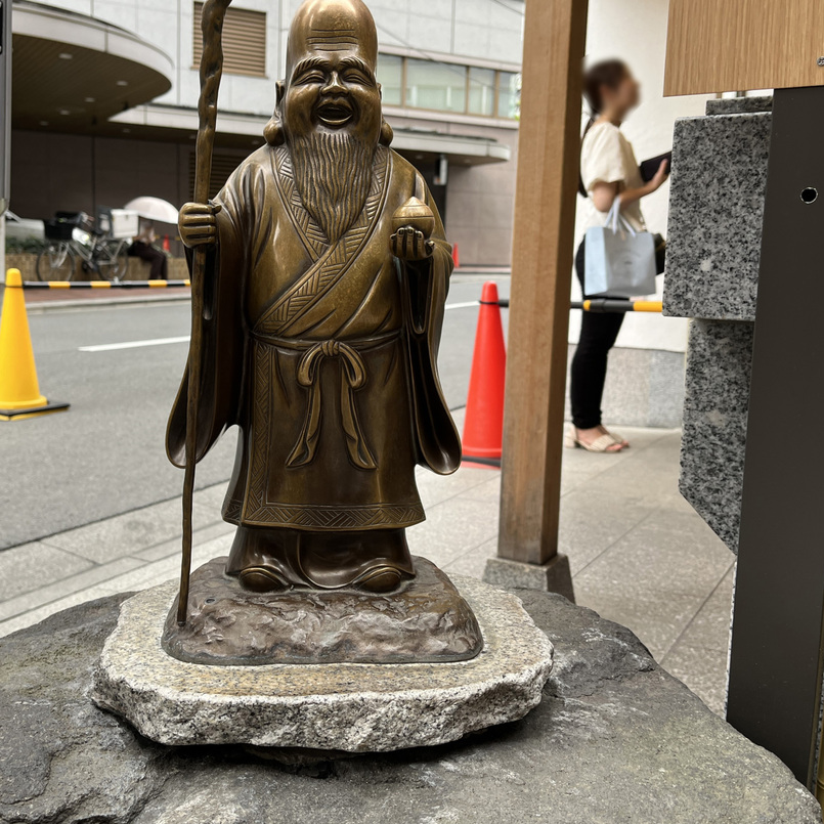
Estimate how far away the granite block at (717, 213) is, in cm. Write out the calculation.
Opposite edges: (722, 113), (707, 318)
Real size ≈ 39.3 cm
Size in pixels = √((722 - 707)² + (318 - 113)²) = 206 px
Focal length ≈ 940 px
Distance from the camera = focal length · real size / size in pixels = 940 · 39.3 / 206 = 179.3 cm
